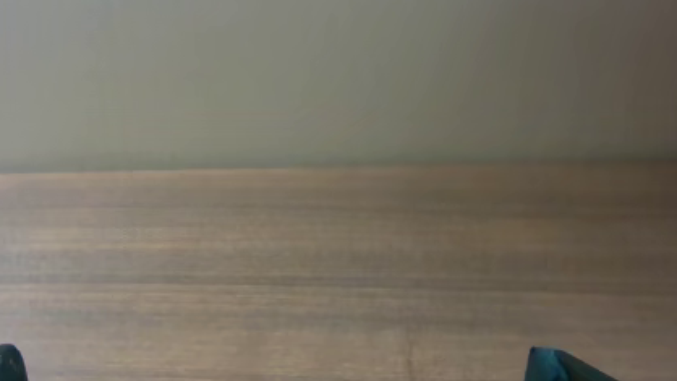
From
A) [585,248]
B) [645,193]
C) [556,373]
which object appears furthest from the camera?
[645,193]

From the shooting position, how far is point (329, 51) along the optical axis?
0.586m

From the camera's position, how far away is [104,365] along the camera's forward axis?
1.112 feet

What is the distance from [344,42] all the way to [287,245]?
24.4 centimetres

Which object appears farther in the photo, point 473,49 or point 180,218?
point 473,49

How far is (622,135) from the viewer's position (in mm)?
648

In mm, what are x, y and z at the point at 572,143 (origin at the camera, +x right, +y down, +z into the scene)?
(274, -56, 650)

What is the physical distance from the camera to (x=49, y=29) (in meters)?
0.556

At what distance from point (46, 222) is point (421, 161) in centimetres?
42.6

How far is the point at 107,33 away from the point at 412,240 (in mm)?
400

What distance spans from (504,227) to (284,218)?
0.682 feet

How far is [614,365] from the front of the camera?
0.356m

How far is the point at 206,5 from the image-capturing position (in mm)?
557

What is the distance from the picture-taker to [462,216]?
0.525 metres

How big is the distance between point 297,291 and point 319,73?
27.8 centimetres

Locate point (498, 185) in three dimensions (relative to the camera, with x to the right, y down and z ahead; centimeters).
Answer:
(17.0, -0.5, 58.9)

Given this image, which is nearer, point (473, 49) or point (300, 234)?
point (300, 234)

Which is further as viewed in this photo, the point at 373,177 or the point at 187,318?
the point at 373,177

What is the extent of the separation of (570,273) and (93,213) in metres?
0.452

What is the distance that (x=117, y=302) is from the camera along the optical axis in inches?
15.67

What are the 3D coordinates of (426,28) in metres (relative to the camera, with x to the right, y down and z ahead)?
(0.094, -0.177, 0.582)

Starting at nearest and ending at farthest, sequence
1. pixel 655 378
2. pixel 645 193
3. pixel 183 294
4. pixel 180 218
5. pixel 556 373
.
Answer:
1. pixel 556 373
2. pixel 655 378
3. pixel 183 294
4. pixel 180 218
5. pixel 645 193

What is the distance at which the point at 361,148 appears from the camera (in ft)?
2.099
